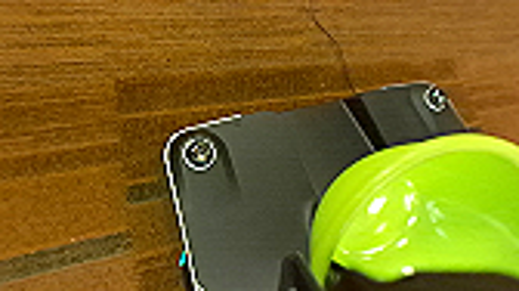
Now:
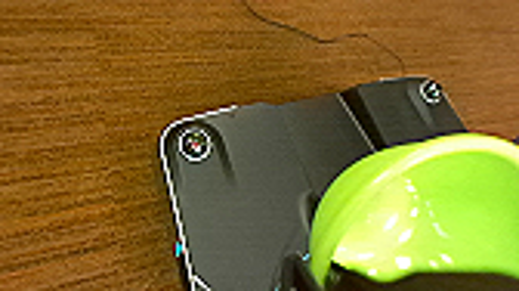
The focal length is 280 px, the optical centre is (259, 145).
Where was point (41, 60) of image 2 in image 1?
[42, 19]
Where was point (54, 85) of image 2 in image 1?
[54, 41]
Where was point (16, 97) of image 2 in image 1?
[19, 51]
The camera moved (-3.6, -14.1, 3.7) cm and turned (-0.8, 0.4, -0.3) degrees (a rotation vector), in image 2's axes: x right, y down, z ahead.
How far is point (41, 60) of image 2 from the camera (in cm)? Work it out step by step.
In image 1: (42, 19)
Lens distortion: small
With the camera's turn undone = (42, 19) rotated by (0.8, -0.4, 0.3) degrees = (38, 12)
Disparity in y = 12 - 60 = -48 px
Pixels from centre = 12 - 145 = -133 px
Depth = (focal length × move down - pixels from centre × move ahead) / disparity = (280 × (-14.1) - (-133) × 3.7) / (-48) = (-3948 - (-492.1)) / (-48) = -3455.9 / (-48) = 72.0 cm
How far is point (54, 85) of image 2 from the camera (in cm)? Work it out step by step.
In image 1: (54, 41)
Lens distortion: small
With the camera's turn undone = (54, 41) rotated by (0.8, -0.4, 0.3) degrees = (50, 35)
Disparity in y = 35 - 85 = -50 px
Pixels from centre = 35 - 145 = -110 px
Depth = (focal length × move down - pixels from centre × move ahead) / disparity = (280 × (-14.1) - (-110) × 3.7) / (-50) = (-3948 - (-407)) / (-50) = -3541 / (-50) = 70.8 cm
